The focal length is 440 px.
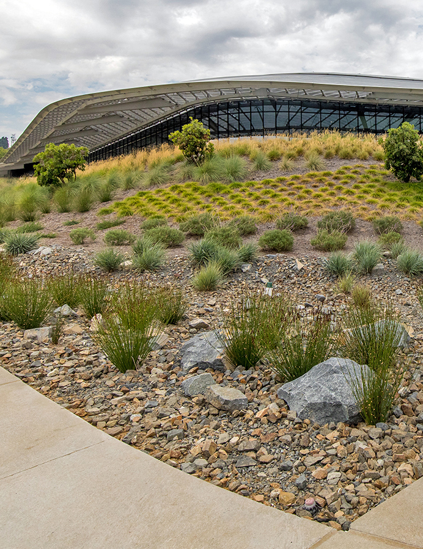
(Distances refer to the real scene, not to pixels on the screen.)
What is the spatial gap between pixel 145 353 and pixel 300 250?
722 cm

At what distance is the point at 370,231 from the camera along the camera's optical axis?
1270cm

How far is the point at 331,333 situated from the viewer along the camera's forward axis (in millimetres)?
4402

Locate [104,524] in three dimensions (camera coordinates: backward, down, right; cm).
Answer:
(-231, 133, -57)

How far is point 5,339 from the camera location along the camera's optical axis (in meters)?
5.77

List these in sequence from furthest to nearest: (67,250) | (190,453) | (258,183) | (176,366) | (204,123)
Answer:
1. (204,123)
2. (258,183)
3. (67,250)
4. (176,366)
5. (190,453)

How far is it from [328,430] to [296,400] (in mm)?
369

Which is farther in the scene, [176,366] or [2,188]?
[2,188]

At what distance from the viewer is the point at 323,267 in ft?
31.5

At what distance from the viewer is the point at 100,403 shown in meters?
4.03

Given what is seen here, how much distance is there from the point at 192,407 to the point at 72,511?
1577 millimetres

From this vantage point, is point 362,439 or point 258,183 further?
point 258,183

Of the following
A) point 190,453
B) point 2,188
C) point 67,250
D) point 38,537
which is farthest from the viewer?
point 2,188

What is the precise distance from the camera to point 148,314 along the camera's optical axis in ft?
16.5

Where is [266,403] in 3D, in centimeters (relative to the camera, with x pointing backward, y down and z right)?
(-384, 114, 49)

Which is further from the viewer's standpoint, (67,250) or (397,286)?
(67,250)

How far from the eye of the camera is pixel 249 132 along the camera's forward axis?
33.5 metres

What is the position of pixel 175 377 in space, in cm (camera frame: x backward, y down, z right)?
(-456, 108, -38)

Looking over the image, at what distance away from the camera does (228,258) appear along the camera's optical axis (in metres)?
9.21

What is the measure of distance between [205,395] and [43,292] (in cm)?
370

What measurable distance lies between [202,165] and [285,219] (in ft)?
25.7

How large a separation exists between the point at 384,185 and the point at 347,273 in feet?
31.2

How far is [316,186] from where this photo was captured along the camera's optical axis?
1669 centimetres
